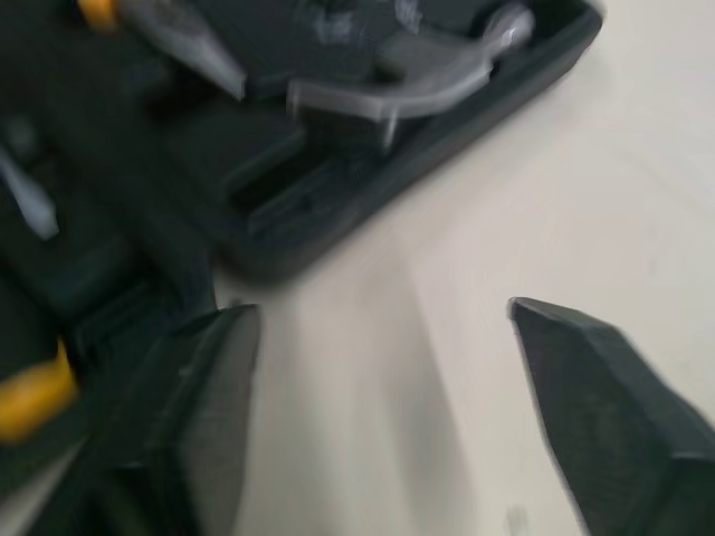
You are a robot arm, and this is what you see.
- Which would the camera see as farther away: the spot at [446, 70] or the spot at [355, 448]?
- The spot at [446, 70].
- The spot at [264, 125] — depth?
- 148 mm.
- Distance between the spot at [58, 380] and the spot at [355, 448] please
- 78 mm.
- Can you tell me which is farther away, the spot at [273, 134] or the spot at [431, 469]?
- The spot at [273, 134].
